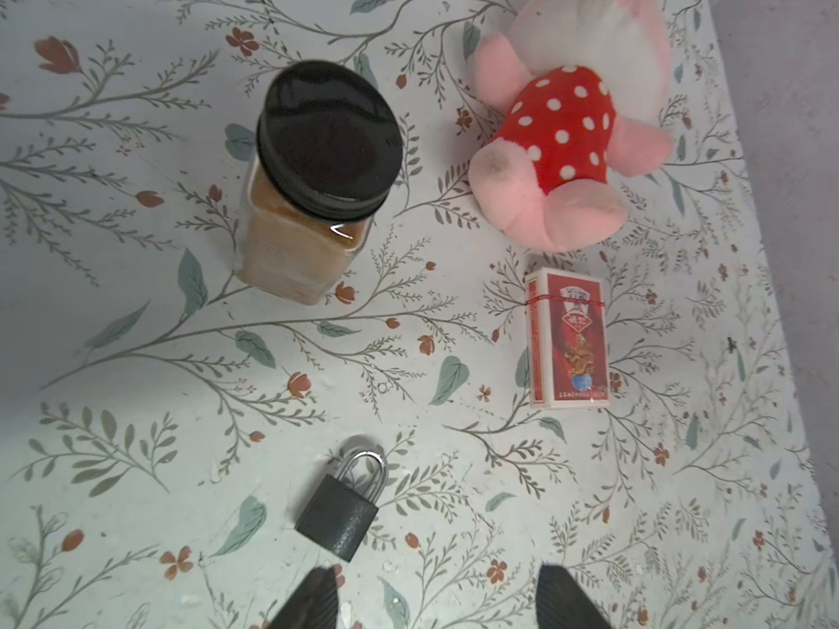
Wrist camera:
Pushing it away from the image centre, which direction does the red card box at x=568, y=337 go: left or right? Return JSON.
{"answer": "right"}
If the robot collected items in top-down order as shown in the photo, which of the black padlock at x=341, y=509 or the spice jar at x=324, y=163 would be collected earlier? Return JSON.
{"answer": "the spice jar"}
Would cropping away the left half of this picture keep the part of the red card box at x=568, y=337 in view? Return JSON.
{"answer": "yes"}
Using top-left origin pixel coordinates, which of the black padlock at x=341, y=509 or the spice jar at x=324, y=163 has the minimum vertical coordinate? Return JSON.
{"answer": "the spice jar"}
